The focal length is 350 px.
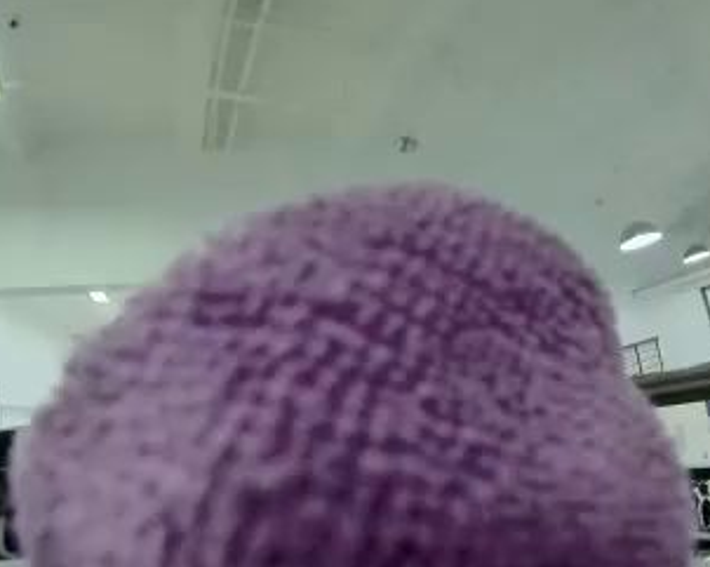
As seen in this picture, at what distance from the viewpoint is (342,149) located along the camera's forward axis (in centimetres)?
372.8

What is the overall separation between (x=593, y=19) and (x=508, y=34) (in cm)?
72.6

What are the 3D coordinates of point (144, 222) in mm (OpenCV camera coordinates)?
(-1929, -578, 3089)

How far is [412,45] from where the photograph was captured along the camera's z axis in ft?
8.576

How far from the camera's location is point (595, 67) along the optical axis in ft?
8.329

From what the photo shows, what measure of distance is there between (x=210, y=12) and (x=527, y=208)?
13.114 feet

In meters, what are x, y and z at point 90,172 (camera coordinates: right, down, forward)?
(-2.455, -1.049, 2.935)

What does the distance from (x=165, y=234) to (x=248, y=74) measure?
1.560m

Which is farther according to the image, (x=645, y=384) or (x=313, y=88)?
(x=313, y=88)

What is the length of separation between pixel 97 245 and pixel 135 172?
2.443 feet

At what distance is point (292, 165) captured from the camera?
3577 mm

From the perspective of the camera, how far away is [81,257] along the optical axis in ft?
9.373

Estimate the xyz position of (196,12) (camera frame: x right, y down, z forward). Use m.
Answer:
(-1.138, -1.877, 2.122)

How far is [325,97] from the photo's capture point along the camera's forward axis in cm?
306.7

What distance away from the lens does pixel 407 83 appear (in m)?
2.928

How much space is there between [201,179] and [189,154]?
0.960ft

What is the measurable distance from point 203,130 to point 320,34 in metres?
1.407

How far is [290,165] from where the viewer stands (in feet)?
11.710

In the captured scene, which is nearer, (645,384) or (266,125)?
(645,384)

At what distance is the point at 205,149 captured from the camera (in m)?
3.342
